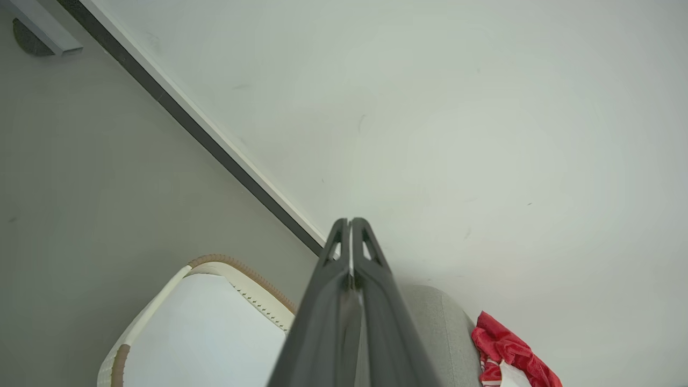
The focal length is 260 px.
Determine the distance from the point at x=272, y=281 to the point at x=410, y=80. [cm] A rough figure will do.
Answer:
56 centimetres
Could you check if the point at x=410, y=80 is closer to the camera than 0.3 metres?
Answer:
nope
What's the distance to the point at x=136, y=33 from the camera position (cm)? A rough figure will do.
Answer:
53 centimetres
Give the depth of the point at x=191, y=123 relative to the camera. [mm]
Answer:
633 millimetres
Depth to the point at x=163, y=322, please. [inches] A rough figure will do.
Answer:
14 inches
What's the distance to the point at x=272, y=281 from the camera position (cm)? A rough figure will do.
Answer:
66 centimetres
